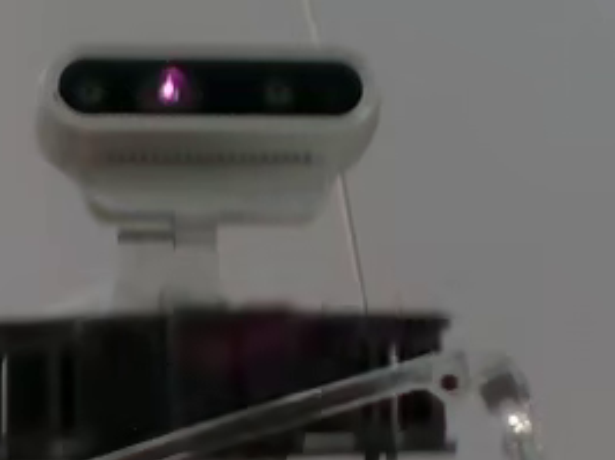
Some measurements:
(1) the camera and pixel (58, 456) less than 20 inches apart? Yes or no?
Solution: Yes.
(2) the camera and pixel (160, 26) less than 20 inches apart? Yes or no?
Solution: No.
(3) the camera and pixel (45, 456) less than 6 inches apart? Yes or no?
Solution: No.
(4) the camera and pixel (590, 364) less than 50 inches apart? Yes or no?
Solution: Yes.
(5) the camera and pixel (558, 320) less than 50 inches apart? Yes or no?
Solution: Yes.
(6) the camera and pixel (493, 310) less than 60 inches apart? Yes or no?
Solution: Yes.
